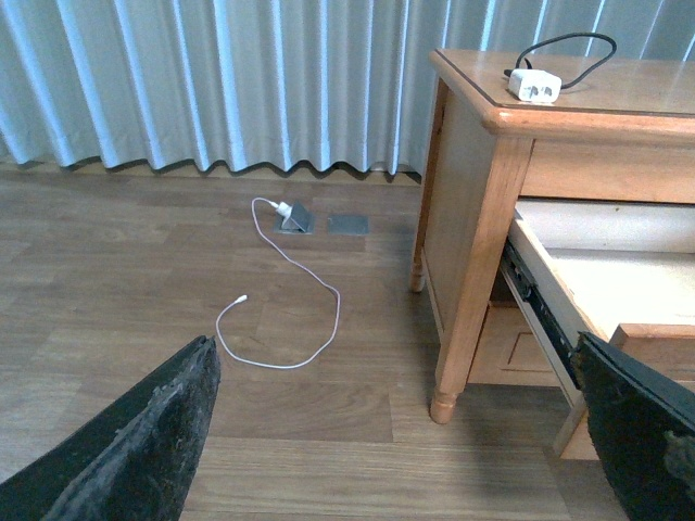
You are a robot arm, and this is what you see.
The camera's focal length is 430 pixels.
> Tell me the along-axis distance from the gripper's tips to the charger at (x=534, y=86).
Approx. 37.2 centimeters
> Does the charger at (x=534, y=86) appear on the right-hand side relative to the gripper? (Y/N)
Y
